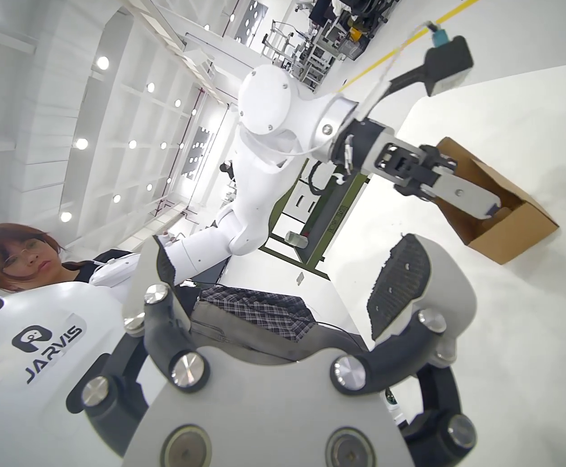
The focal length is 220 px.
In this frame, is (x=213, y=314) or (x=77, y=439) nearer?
(x=77, y=439)

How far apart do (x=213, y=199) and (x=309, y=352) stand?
5863 millimetres

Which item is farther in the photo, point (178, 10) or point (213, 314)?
point (178, 10)

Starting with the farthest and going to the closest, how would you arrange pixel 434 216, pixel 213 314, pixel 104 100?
pixel 104 100
pixel 213 314
pixel 434 216

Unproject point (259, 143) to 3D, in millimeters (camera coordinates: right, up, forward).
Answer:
(-34, 118, 279)

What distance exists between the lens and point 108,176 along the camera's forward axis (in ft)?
13.812

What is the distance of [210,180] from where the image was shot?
598.7 centimetres

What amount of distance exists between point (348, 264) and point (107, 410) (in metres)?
0.652

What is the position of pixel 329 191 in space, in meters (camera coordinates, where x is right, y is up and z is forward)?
(0.311, 0.289, 1.515)

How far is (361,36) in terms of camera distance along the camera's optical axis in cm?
303.8

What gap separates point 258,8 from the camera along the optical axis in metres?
4.830

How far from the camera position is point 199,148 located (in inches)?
230.55

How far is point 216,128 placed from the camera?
5.768 m

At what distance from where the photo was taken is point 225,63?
14.508 ft

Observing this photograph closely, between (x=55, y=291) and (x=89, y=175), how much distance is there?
4.965 metres

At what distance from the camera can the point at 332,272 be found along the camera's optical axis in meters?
0.726

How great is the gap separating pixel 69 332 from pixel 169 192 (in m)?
6.632

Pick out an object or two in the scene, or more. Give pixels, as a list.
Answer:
- carton (523, 229)
